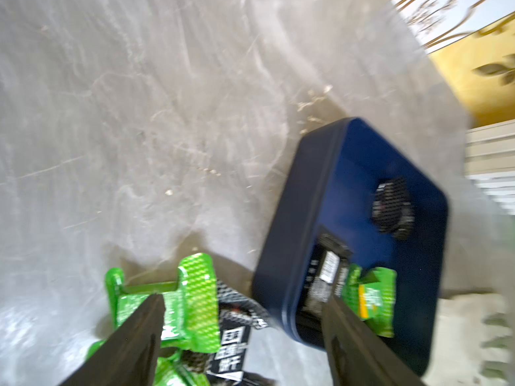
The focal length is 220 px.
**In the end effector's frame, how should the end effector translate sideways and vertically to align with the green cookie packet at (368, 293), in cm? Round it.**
14 centimeters to the right, 12 centimeters down

